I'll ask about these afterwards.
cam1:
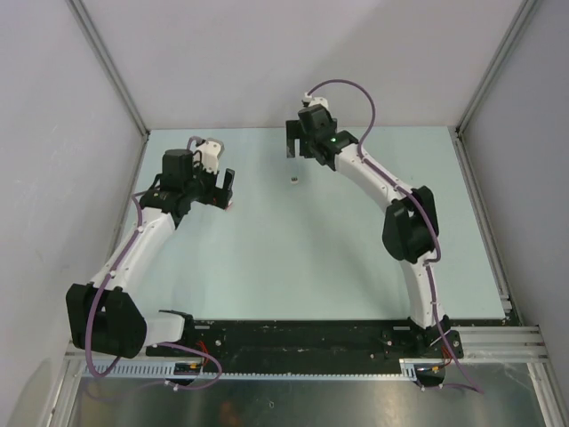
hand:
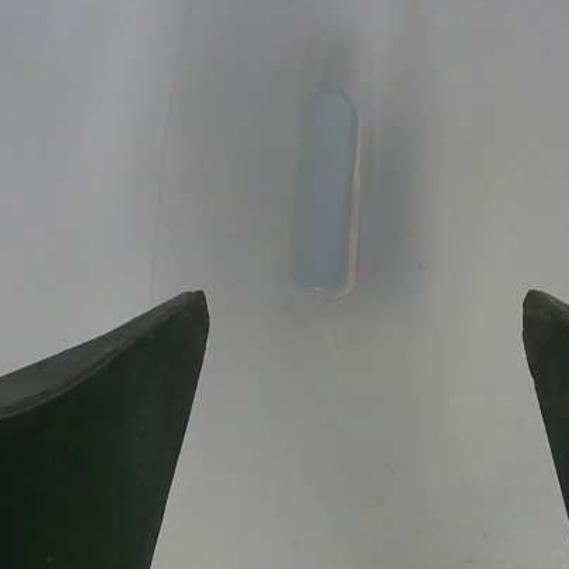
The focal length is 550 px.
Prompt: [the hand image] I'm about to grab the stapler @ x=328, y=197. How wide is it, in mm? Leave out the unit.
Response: 37

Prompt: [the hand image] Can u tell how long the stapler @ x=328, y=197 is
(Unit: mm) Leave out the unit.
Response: 118

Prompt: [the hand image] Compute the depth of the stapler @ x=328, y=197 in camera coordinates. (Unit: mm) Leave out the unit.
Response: 314

